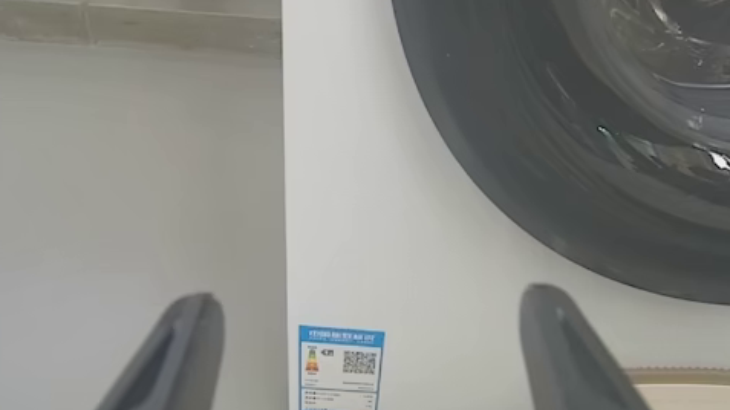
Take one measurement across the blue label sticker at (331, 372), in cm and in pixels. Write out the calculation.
Actual size: about 6.5 cm
Endpoints: (297, 370), (381, 375)
Apparent size = sqrt((381 - 297)^2 + (375 - 370)^2) = 84 px
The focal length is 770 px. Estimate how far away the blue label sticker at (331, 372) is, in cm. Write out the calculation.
Depth = focal length * actual size / apparent size = 770 * 6.5 / 84 = 59.6 cm
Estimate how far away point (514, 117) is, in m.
0.43
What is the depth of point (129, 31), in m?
1.20
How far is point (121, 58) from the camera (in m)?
1.20
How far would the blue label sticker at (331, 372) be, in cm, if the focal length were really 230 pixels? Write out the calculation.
Depth = focal length * actual size / apparent size = 230 * 6.5 / 84 = 17.8 cm
